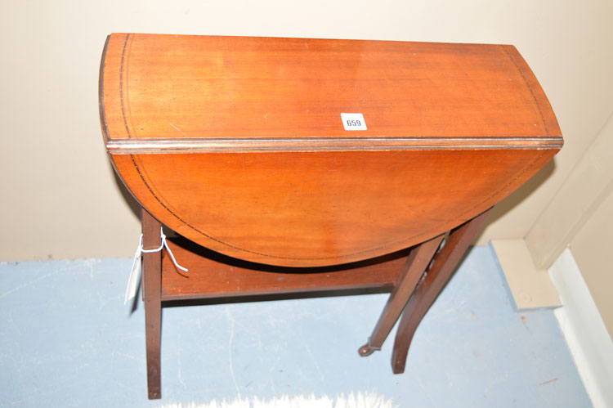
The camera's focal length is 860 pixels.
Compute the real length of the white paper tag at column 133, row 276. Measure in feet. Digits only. 0.3
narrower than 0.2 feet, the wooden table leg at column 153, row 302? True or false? true
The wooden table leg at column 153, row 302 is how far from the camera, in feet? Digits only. 4.5
